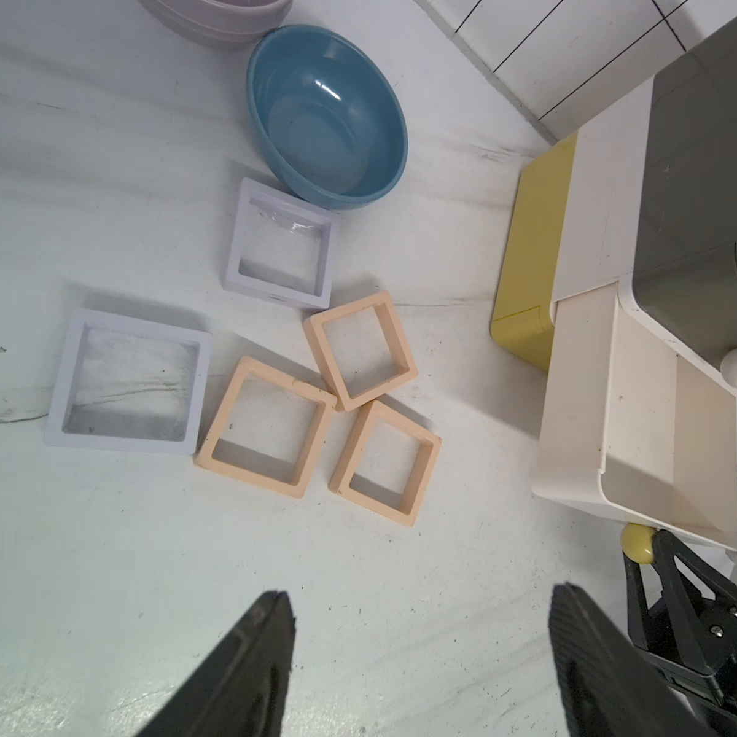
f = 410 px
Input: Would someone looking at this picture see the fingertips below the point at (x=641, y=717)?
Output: no
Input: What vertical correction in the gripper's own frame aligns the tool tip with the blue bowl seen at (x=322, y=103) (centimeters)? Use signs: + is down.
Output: -11.6
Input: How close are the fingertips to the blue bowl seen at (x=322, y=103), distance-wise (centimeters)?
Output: 33.7
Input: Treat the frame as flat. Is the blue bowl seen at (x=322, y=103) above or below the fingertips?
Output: above
